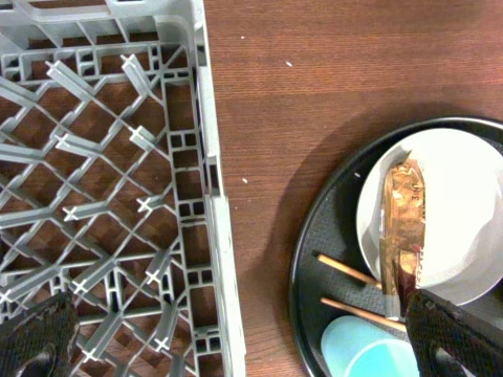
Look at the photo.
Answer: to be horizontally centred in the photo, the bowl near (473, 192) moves left.
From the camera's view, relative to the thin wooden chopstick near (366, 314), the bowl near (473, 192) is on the right.
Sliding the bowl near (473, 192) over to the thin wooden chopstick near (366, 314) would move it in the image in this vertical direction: down.
